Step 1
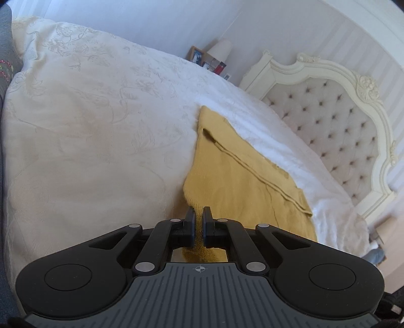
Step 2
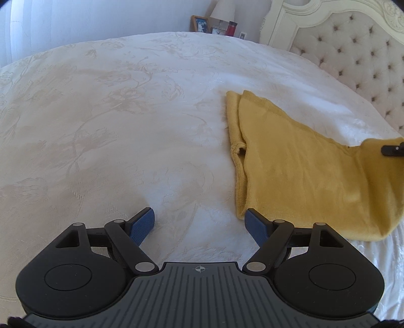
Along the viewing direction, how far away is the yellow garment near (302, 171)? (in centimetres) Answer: 20.9 centimetres
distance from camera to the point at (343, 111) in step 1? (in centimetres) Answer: 114.4 centimetres
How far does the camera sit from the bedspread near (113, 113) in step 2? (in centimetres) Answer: 19.8 centimetres
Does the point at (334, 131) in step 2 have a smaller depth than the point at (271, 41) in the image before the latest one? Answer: Yes
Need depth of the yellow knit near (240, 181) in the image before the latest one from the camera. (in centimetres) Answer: 34.5 centimetres
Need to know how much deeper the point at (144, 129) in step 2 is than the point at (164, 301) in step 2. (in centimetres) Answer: 14.8 centimetres
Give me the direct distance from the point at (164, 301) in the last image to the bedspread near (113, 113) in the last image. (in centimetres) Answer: 20.6 centimetres
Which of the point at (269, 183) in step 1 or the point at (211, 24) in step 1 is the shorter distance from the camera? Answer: The point at (269, 183) in step 1
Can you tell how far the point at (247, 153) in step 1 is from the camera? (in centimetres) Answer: 46.7 centimetres
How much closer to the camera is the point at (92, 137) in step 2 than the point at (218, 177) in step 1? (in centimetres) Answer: 14.5 centimetres
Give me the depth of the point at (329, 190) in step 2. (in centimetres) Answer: 20.2 centimetres
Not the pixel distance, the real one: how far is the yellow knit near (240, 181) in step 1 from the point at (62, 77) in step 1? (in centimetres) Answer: 36.8 centimetres
